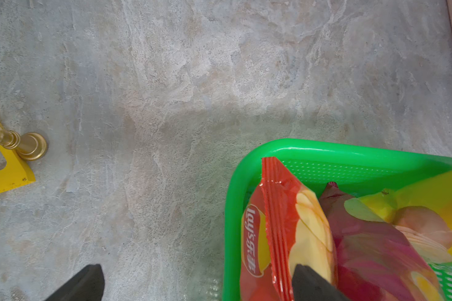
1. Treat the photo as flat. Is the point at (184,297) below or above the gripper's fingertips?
below
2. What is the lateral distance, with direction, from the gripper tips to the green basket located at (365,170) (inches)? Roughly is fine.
right 7 in
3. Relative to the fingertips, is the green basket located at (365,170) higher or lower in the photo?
higher
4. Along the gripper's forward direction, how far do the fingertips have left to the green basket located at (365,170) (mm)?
135 mm
